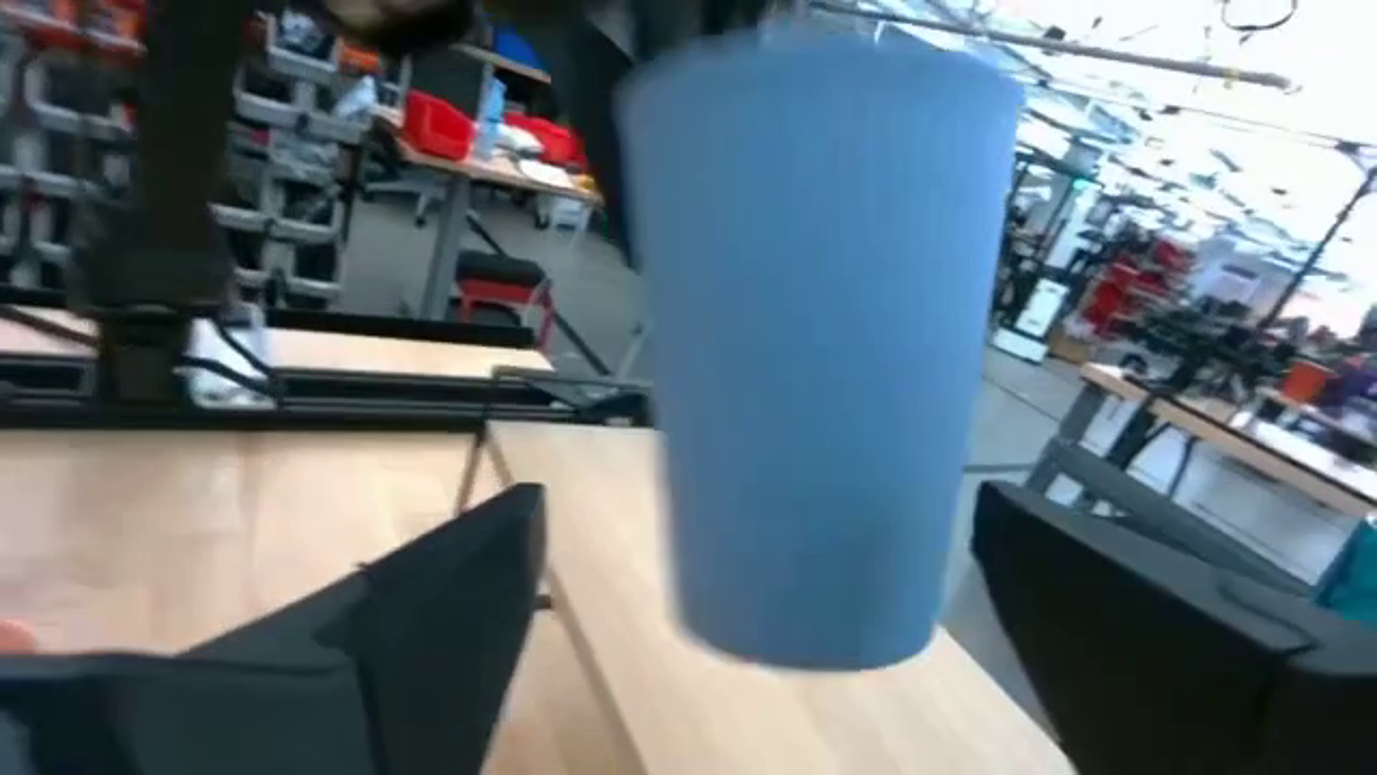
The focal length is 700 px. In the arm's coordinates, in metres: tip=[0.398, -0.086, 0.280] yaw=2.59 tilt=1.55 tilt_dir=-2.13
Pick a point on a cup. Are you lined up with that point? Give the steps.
Cup: pixel (818, 343)
Going straight down, the gripper lands: below the picture
Offset right in the picture ≈ 0.004 m
Offset up in the picture ≈ 0.021 m
Picture right, in the arm's axes = (cos(yaw), sin(yaw)) = (cos(2.59), sin(2.59)) = (-0.852, 0.524)
Picture up, in the arm's axes = (-sin(yaw), cos(yaw)) = (-0.524, -0.852)
Move = offset right × picture right + offset up × picture up = 0.004 × (-0.852, 0.524) + 0.021 × (-0.524, -0.852) = (-0.014, -0.016) m
New position = tip + move = (0.398, -0.086) + (-0.014, -0.016) = (0.384, -0.102) m
Distance to move = √((-0.014)² + (-0.016)²) = 0.021 m
Lined up (within 0.02 m)? 0.021 ≥ 0.02, so no
